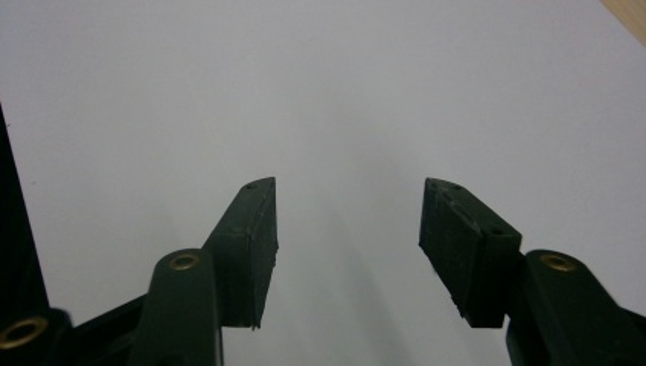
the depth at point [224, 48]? 25.2cm.
